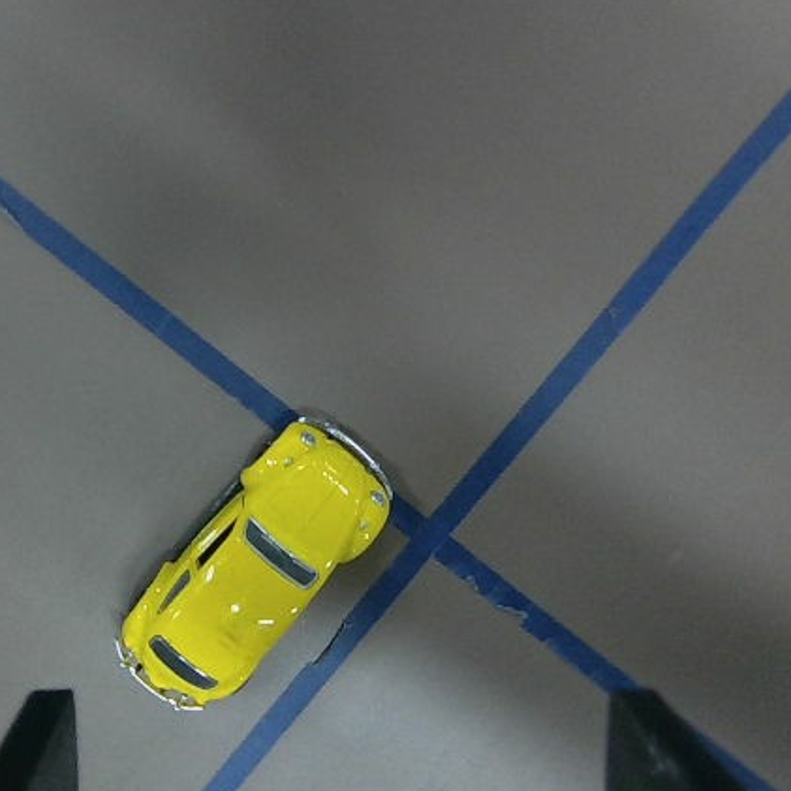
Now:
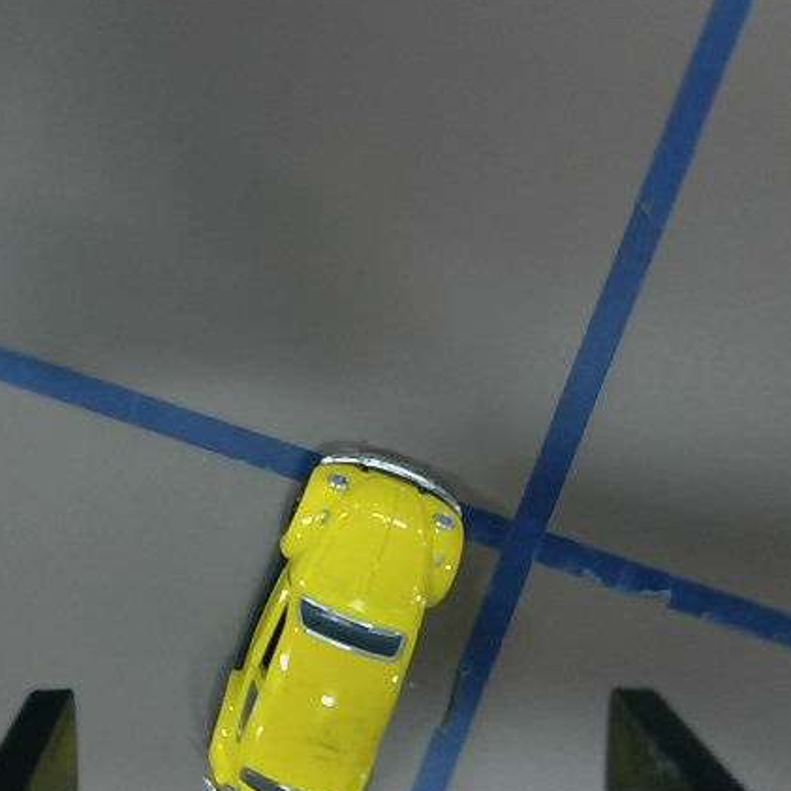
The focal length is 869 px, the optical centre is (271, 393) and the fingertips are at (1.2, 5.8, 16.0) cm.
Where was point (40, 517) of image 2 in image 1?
[53, 385]
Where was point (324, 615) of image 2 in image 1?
[262, 536]
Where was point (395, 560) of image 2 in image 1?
[330, 515]
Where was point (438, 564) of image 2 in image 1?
[362, 529]
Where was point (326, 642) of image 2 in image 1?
[259, 556]
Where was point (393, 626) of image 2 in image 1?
[312, 564]
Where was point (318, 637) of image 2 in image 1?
[254, 551]
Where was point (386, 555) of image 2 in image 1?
[324, 508]
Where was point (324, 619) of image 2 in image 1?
[262, 539]
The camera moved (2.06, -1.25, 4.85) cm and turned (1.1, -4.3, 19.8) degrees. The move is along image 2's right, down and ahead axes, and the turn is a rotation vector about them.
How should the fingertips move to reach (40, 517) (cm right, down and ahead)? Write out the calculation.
In image 1: (53, 385)
Lens distortion: small
Without the rotation = (53, 385) rotated by (-1.1, 4.3, -19.8) degrees = (133, 464)
Shift in x = 133 - 40 = 93 px
Pixels from centre = 133 - 271 = -138 px
Depth = (focal length * move right - pixels from centre * move ahead) / shift = (869 * 2.06 - (-138) * 4.85) / 93 = (1790.14 - (-669.3)) / 93 = 2459.44 / 93 = 26.4 cm
Right of the camera = (x - centre x) * depth / focal length = (40 - 271) * 26.4 / 869 = -7.0 cm
Down from the camera = (y - centre y) * depth / focal length = (517 - 393) * 26.4 / 869 = 3.8 cm
Offset = (right, down, depth) - fingertips = (-7.0, 3.8, 26.4) - (1.2, 5.8, 16.0) = (-8.2, -2.0, 10.4) cm
Between the fingers? no
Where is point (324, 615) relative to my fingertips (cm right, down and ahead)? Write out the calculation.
In image 1: (262, 536)
Lens distortion: small
Without the rotation = (262, 536) rotated by (-1.1, 4.3, -19.8) degrees = (378, 537)
Shift in y = 537 - 615 = -78 px
Pixels from centre = 537 - 393 = 144 px
Depth = (focal length * move down - pixels from centre * move ahead) / shift = (869 * (-1.25) - 144 * 4.85) / (-78) = (-1086.25 - 698.4) / (-78) = -1784.65 / (-78) = 22.9 cm
Right of the camera = (x - centre x) * depth / focal length = (324 - 271) * 22.9 / 869 = 1.4 cm
Down from the camera = (y - centre y) * depth / focal length = (615 - 393) * 22.9 / 869 = 5.9 cm
Offset = (right, down, depth) - fingertips = (1.4, 5.9, 22.9) - (1.2, 5.8, 16.0) = (0.2, 0.1, 6.9) cm
Between the fingers? no
